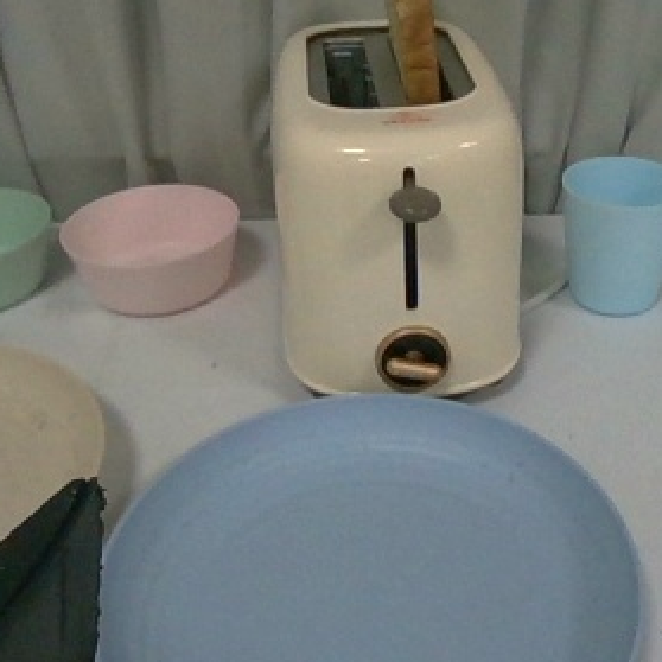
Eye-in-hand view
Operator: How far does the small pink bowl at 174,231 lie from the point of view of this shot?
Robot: 673 mm
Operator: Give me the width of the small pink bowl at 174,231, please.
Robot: 111 mm
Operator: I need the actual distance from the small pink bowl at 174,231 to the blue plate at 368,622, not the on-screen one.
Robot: 356 mm
